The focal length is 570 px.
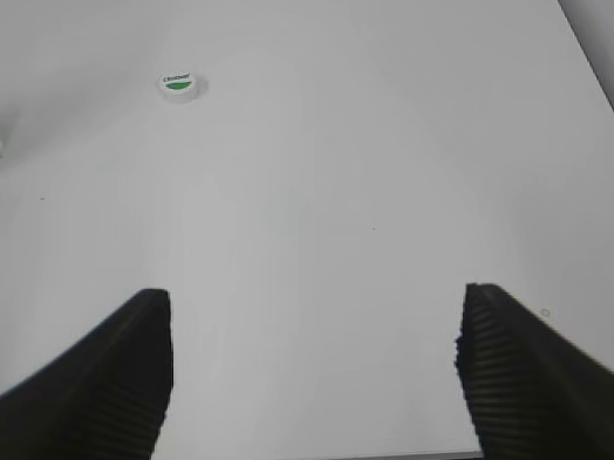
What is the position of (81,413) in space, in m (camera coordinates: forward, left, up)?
(0.081, 0.031, -0.025)

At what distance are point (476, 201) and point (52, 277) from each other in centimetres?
31.1

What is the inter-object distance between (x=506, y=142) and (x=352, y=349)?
238mm

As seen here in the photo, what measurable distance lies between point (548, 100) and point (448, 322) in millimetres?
260

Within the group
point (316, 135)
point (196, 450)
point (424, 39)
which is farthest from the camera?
point (424, 39)

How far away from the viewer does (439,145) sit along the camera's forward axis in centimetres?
48.0

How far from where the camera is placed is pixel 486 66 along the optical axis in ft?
1.782

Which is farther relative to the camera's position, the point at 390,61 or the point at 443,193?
the point at 390,61

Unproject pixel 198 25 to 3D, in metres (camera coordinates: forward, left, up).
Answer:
(0.542, 0.102, 0.194)

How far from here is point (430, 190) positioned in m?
0.452

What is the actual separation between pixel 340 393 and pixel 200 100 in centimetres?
27.2

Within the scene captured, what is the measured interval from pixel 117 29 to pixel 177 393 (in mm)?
346

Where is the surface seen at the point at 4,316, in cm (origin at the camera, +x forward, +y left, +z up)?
(36.9, 18.8, -5.4)

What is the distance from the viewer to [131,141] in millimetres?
457

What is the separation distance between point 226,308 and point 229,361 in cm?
3.6

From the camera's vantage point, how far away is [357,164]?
1.513 feet

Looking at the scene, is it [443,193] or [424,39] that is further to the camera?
[424,39]

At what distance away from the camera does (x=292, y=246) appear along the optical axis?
413mm

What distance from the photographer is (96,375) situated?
0.087 meters

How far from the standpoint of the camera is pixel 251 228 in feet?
1.376

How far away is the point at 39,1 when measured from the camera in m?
0.540

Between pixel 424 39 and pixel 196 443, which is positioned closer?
pixel 196 443

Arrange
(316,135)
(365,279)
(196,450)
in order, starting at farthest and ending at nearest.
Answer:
1. (316,135)
2. (365,279)
3. (196,450)
